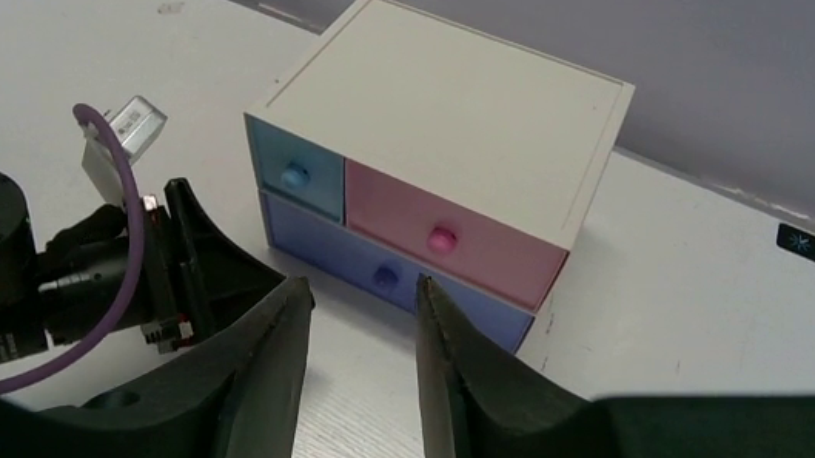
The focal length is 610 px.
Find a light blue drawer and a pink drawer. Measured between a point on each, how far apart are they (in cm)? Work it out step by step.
Light blue drawer: at (296, 168), depth: about 42.0 cm
Pink drawer: at (470, 245), depth: about 39.5 cm
Difference across the image: about 12.9 cm
Depth difference = 42.0 - 39.5 = 2.5 cm
Straight-line distance = sqrt(difference across the image^2 + depth difference^2) = sqrt(12.9^2 + 2.5^2) = 13.1 cm
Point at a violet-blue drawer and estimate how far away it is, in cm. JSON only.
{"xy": [299, 233], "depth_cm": 49.5}
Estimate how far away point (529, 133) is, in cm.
40.9
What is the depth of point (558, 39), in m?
0.614
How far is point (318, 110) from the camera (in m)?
0.412
